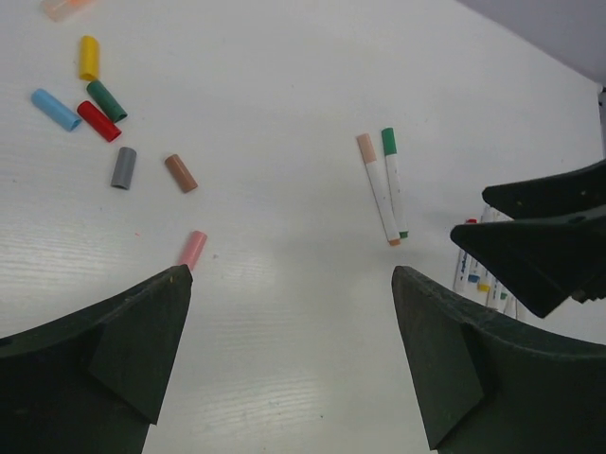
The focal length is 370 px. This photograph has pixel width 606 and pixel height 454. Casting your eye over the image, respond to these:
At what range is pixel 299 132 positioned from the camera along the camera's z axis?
35.9 centimetres

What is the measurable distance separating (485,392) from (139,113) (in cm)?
30.0

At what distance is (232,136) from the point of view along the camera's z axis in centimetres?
32.5

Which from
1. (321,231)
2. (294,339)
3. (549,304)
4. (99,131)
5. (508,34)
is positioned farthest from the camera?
(508,34)

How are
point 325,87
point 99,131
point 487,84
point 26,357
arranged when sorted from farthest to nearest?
point 487,84, point 325,87, point 99,131, point 26,357

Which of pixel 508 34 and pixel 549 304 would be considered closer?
pixel 549 304

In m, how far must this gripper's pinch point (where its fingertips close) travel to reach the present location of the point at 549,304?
0.178

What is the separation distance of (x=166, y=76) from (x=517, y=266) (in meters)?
0.301

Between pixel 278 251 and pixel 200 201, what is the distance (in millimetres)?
80

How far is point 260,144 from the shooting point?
1.106 feet

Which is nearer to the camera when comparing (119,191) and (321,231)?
(119,191)

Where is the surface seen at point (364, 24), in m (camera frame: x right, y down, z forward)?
(0.066, -0.237, 0.419)

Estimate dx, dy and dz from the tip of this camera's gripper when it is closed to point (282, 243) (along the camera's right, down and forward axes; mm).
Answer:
(-15, -6, 186)

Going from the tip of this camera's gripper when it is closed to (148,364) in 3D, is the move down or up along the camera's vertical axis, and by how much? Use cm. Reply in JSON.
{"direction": "down", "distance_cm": 2.4}

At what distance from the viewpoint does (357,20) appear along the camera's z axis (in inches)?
16.32

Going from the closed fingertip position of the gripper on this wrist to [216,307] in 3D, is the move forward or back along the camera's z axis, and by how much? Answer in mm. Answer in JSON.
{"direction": "forward", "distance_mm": 150}

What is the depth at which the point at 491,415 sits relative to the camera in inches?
2.89

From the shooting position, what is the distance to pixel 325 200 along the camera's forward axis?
1.192ft

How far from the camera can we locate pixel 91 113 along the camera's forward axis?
0.876ft

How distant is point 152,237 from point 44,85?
0.427 ft

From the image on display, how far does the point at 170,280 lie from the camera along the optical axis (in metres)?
0.130

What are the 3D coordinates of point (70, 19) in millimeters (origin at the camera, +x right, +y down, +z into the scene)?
(-175, -159, 274)

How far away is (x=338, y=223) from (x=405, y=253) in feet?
0.299

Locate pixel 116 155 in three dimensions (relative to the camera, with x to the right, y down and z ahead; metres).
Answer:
(-0.143, -0.058, 0.278)

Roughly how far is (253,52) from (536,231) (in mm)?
281

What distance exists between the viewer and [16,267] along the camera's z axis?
9.45 inches

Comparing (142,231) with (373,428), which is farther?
(373,428)
